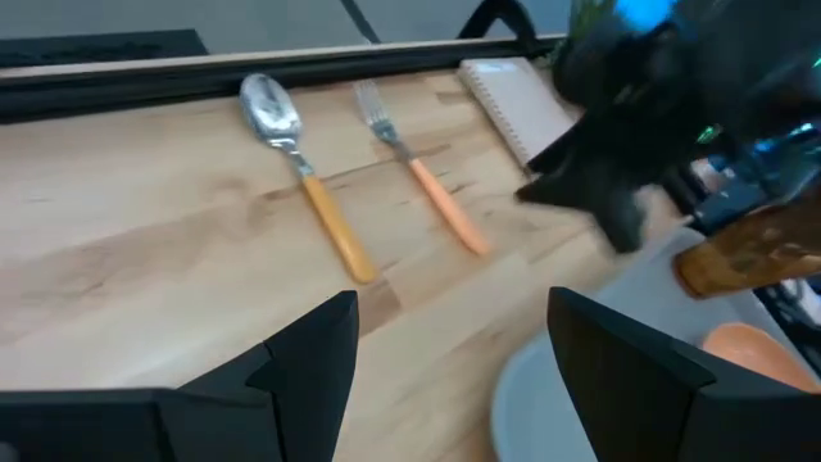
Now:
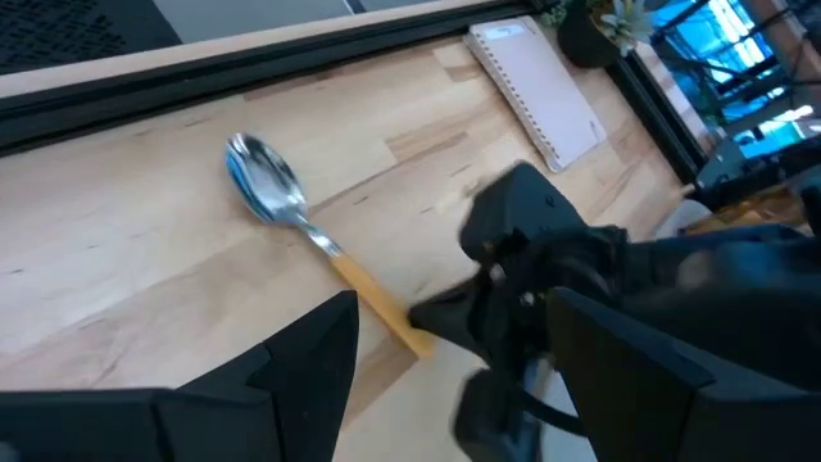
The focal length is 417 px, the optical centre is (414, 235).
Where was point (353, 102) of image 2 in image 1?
[345, 110]
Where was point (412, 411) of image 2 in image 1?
[365, 372]
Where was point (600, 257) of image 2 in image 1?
moved
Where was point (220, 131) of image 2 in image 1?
[224, 119]
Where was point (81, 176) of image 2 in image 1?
[106, 139]
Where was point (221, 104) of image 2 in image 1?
[229, 100]
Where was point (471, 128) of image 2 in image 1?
[455, 142]
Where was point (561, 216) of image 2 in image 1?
moved
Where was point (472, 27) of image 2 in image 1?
[464, 61]
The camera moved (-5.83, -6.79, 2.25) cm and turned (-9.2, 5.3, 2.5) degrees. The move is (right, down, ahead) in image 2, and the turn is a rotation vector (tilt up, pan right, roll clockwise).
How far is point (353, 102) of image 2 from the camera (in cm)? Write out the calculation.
In image 1: (345, 110)
Lens distortion: small
With the camera's turn undone = (345, 110) rotated by (9.2, -5.3, -2.5) degrees = (291, 33)
Disparity in y = 33 - 102 = -69 px
Pixels from centre = 33 - 235 = -202 px
Depth = (focal length * move down - pixels from centre * move ahead) / disparity = (417 * (-6.79) - (-202) * 2.25) / (-69) = (-2831.43 - (-454.5)) / (-69) = -2376.93 / (-69) = 34.4 cm
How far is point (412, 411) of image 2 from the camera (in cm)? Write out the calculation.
In image 1: (365, 372)
Lens distortion: small
With the camera's turn undone = (365, 372) rotated by (9.2, -5.3, -2.5) degrees = (332, 305)
Disparity in y = 305 - 411 = -106 px
Pixels from centre = 305 - 235 = 70 px
Depth = (focal length * move down - pixels from centre * move ahead) / disparity = (417 * (-6.79) - 70 * 2.25) / (-106) = (-2831.43 - 157.5) / (-106) = -2988.93 / (-106) = 28.2 cm
